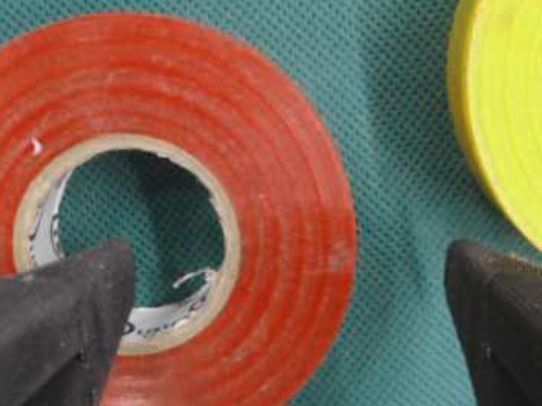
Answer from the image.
Q1. Which of pixel [294, 149] and pixel [327, 363] is the camera farther from?
A1. Pixel [327, 363]

Q2. What is the depth value of pixel [288, 20]? Roughly is fine. Spell it out.
A2. Seven inches

Q3. Next, the distance between pixel [294, 149] and pixel [367, 191]. Roughly is fine. Spell it out.
A3. One inch

Q4. what depth is pixel [367, 191] at
Roughly is fine. Spell it out.
A4. Seven inches

Q5. How far from the camera would you say pixel [207, 197] is? Roughly is fine. Spell it out.
A5. Seven inches

Q6. At what distance from the camera does pixel [88, 145] appear? Roughly is fine. Spell it out.
A6. Six inches

Q7. What's the camera's distance to pixel [368, 45]? Roughly is fine. Spell it out.
A7. Seven inches

